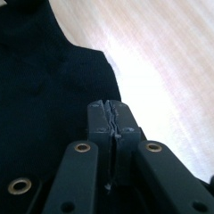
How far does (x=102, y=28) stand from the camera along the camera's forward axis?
0.144m

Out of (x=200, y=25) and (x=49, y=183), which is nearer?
(x=49, y=183)

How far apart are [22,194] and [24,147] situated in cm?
4.6

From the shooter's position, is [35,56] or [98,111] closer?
[98,111]

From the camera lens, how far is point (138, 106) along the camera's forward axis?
0.120m

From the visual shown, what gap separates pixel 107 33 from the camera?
0.142m

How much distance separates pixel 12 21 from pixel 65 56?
5.4 centimetres

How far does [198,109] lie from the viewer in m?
0.118

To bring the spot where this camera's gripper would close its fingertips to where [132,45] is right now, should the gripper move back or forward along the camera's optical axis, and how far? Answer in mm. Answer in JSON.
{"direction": "forward", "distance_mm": 24}

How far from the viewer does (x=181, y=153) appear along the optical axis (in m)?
0.109

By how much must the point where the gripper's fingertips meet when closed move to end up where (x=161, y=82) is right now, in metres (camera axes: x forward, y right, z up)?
(0.012, 0.035, 0.022)

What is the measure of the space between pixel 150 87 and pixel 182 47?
0.037m

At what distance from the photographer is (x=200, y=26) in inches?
5.46

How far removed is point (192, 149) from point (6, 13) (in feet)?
0.522

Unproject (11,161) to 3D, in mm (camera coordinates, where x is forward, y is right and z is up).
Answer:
(91, -47, -27)

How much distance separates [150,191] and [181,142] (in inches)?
2.28

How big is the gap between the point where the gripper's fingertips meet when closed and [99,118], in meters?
0.028

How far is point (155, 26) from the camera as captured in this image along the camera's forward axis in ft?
0.464

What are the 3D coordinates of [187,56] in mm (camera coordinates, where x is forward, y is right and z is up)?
(131, 52, 33)

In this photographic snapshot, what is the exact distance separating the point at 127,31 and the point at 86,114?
75mm

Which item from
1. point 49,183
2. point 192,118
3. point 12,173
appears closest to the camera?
point 49,183

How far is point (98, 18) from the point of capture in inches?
5.81

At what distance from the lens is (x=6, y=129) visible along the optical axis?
0.323 feet

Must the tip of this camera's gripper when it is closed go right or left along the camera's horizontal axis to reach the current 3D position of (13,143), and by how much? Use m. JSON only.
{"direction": "left", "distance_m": 0.046}

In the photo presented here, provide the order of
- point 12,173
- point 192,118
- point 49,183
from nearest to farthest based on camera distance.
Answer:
point 49,183 → point 12,173 → point 192,118

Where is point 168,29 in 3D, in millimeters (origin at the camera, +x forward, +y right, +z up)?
(140, 42, 54)

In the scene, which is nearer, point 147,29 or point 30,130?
point 30,130
